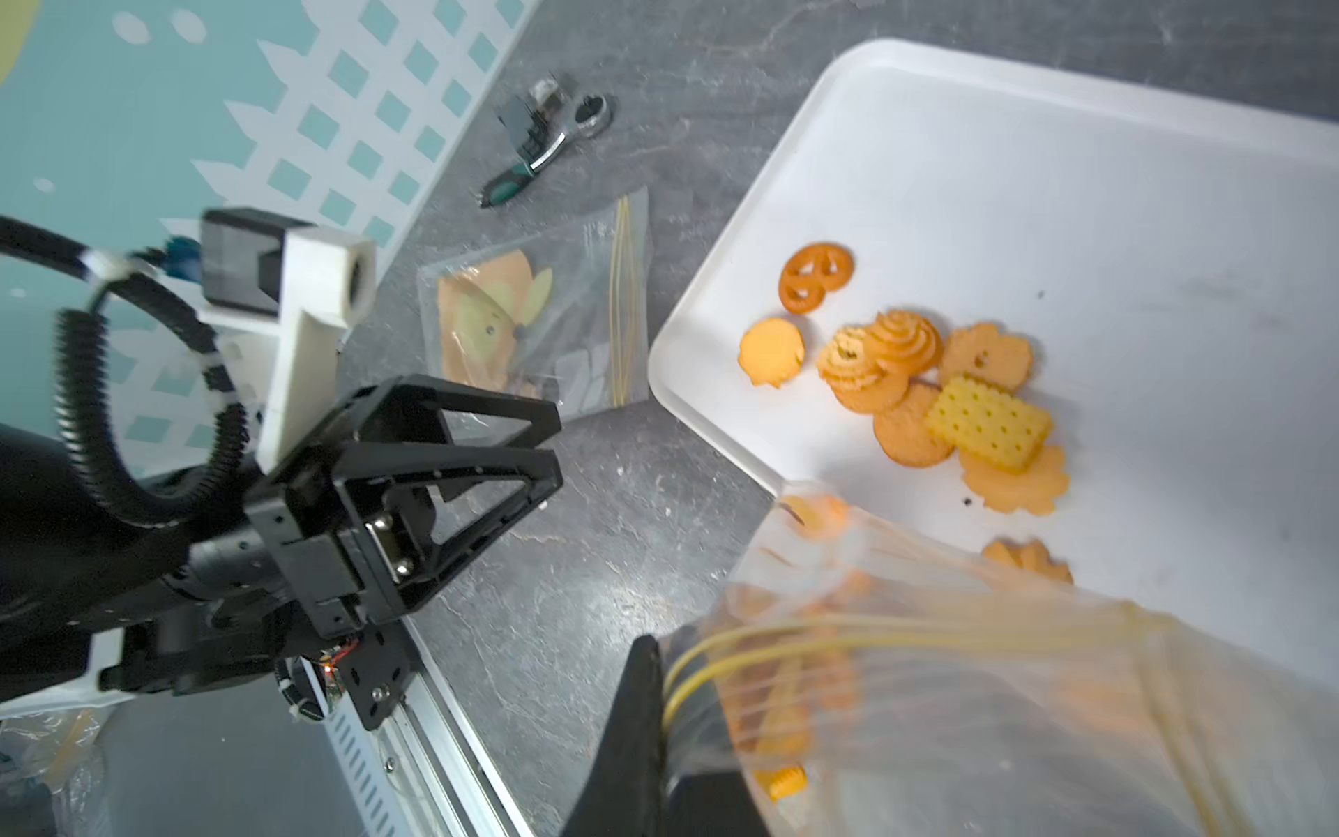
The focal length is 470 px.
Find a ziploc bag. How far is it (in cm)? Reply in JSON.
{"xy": [532, 309], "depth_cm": 41.0}
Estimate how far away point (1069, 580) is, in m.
0.220
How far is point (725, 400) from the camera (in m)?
0.318
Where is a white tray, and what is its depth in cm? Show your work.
Pixel: (1123, 219)
Edges: (987, 542), (1143, 88)
Size in the image = √((1143 - 987)² + (542 - 88)²) = 480 px
Actual size ≈ 23.8 cm
Distance = focal length · actual size / size in the image = 470 · 23.8 / 480 = 23.3 cm
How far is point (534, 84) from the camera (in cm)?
48.2
